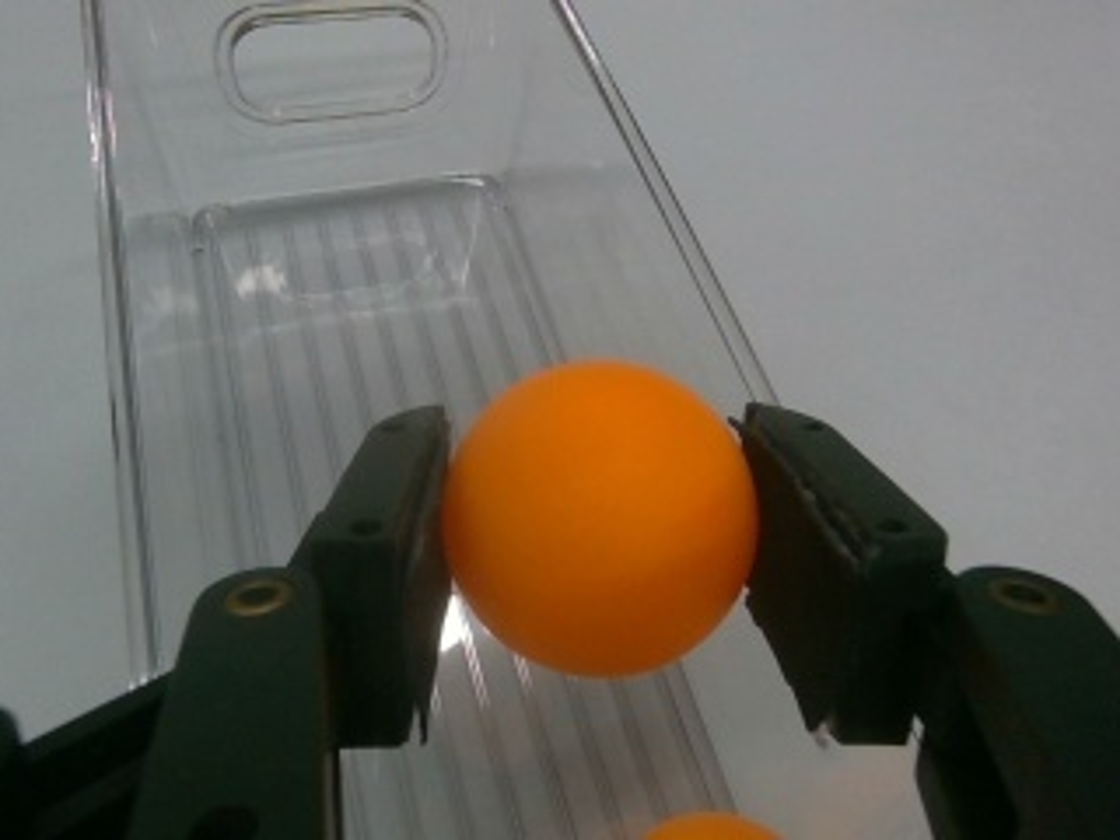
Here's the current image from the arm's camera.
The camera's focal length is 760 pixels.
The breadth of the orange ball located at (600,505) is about 3.6 centimeters.
